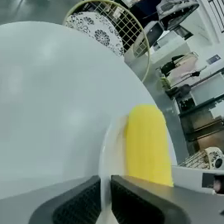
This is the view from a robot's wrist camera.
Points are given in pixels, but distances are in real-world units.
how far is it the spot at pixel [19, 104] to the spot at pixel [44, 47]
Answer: 0.11m
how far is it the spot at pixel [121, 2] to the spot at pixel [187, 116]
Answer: 3.65m
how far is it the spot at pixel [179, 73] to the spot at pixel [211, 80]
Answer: 1.17m
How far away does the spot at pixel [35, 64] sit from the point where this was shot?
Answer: 0.14m
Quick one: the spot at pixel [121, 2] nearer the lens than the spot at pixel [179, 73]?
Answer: yes
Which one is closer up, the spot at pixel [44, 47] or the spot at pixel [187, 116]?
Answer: the spot at pixel [44, 47]
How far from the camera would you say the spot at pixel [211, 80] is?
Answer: 3.58m
